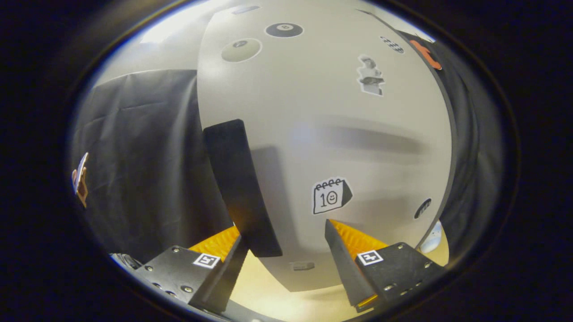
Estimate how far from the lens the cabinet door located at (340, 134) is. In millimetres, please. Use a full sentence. The estimated depth of the cabinet door located at (340, 134) from the camera is 100mm.
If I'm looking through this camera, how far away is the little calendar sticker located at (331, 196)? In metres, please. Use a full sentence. In camera coordinates, the little calendar sticker located at (331, 196) has a depth of 0.113m.
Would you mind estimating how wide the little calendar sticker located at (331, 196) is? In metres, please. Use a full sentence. The little calendar sticker located at (331, 196) has a width of 0.032m.
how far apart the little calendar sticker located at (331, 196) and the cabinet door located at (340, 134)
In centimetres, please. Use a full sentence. The distance separating the little calendar sticker located at (331, 196) and the cabinet door located at (340, 134) is roughly 5.6cm.
